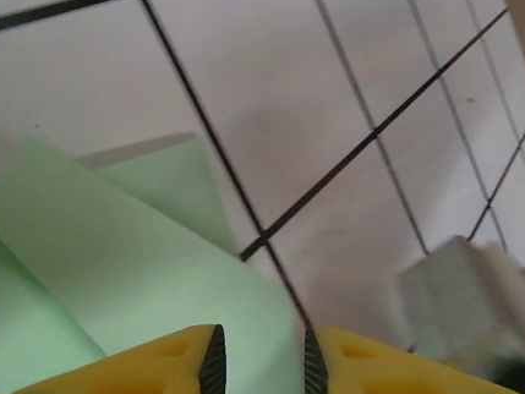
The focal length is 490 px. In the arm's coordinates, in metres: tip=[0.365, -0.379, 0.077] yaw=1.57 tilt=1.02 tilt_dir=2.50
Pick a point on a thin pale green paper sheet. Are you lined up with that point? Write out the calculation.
Thin pale green paper sheet: pixel (136, 278)
Going straight down, the gripper lands at: (109, 337)
Offset right in the image ≈ 0.007 m
Offset up in the image ≈ 0.016 m
Image right, in the arm's axes = (cos(yaw), sin(yaw)) = (cos(1.57), sin(1.57)) = (0.001, 1.000)
Image up, in the arm's axes = (-sin(yaw), cos(yaw)) = (-1.000, 0.001)
Move = offset right · image right + offset up · image up = 0.007 · (0.001, 1.000) + 0.016 · (-1.000, 0.001) = (-0.016, 0.007) m
New position = tip + move = (0.365, -0.379) + (-0.016, 0.007) = (0.349, -0.372) m
Length of the move = √((-0.016)² + 0.007²) = 0.017 m
Lined up (within 0.02 m)? 0.017 < 0.02, so yes
